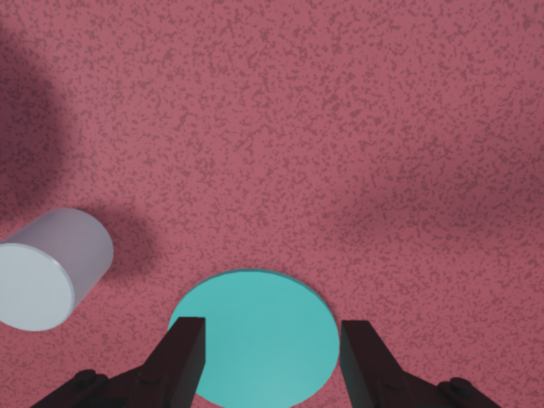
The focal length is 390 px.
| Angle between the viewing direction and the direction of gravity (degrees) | 20 |
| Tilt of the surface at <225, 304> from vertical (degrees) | 90 |
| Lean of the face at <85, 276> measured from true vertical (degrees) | 0 |
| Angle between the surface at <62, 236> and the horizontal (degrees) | 90 |
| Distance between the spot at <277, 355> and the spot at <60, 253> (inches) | 5 |
